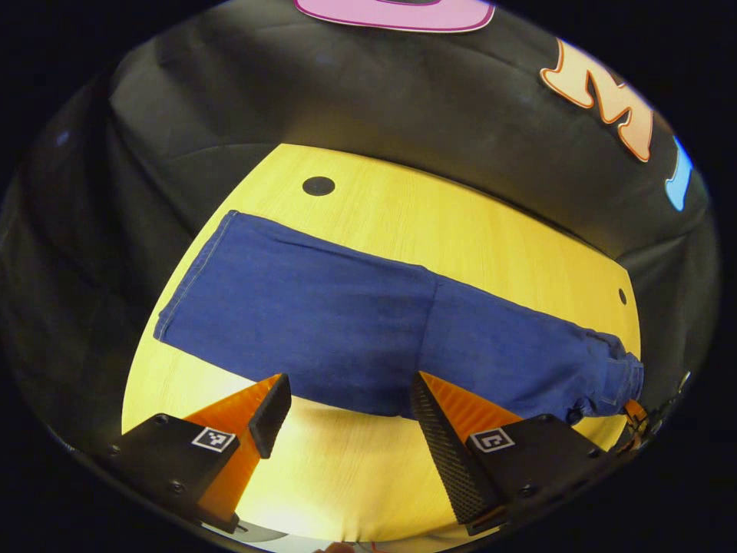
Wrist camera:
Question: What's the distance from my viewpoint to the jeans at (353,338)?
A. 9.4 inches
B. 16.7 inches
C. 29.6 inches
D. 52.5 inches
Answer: A

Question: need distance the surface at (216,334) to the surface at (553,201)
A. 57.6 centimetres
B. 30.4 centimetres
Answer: A

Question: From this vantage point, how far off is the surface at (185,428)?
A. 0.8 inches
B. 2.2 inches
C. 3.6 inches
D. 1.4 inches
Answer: B

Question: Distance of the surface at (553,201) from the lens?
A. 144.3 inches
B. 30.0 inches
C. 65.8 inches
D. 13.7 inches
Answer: D

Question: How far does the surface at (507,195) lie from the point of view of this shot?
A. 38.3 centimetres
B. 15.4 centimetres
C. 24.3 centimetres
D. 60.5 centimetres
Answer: A

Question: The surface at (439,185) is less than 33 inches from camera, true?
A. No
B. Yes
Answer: B

